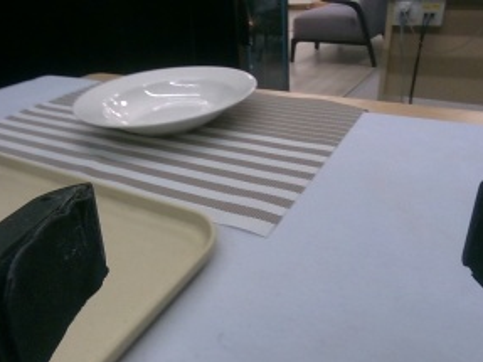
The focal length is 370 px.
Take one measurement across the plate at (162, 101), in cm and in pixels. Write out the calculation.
Real size ≈ 19.7 cm
Edge pixels: (75, 112), (254, 90)
Size in pixels = √((254 - 75)² + (112 - 90)²) = 180 px
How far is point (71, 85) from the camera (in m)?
0.619
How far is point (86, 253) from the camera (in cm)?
8.1
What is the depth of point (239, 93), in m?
0.427
